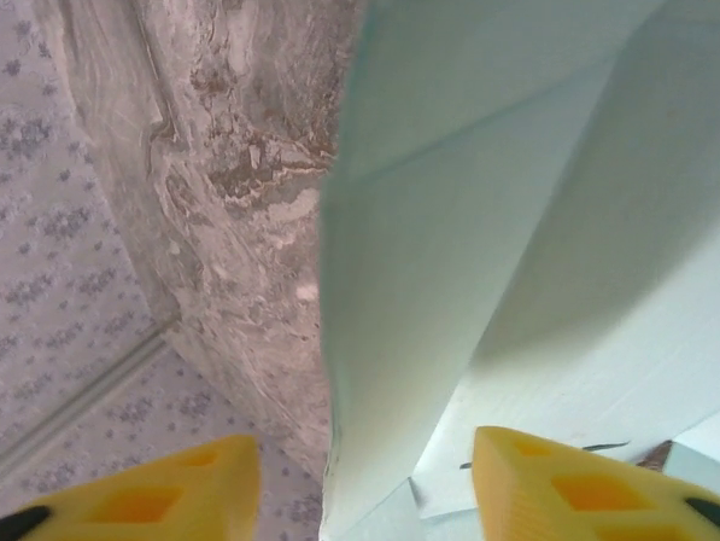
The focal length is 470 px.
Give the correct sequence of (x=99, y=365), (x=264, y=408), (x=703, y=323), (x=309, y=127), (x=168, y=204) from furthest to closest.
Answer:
(x=99, y=365) > (x=264, y=408) > (x=168, y=204) > (x=309, y=127) > (x=703, y=323)

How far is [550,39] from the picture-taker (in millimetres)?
113

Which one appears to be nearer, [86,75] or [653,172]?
[653,172]

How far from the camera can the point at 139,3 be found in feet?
0.760

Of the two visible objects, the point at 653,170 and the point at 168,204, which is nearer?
the point at 653,170

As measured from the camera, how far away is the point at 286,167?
0.239 m

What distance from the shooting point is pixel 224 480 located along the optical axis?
0.240 feet

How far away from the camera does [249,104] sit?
0.226 m

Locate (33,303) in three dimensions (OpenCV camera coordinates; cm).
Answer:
(-36.6, 3.7, 52.2)

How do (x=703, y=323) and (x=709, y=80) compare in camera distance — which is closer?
(x=709, y=80)

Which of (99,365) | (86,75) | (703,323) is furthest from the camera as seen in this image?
(99,365)

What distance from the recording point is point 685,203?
119mm

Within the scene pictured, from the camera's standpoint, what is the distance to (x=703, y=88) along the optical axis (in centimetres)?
10.6

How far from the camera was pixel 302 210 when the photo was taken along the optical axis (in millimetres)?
254

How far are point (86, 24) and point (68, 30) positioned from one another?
30 millimetres

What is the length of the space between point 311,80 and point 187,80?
0.094 meters

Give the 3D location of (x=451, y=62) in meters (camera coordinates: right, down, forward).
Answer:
(0.025, -0.056, 0.126)

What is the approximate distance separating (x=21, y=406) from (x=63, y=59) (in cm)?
50.1

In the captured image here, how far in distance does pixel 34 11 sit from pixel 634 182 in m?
0.373

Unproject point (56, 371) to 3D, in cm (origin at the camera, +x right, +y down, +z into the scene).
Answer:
(-41.2, 13.7, 63.1)

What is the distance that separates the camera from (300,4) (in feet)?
0.560

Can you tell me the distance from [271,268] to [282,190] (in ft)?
0.268
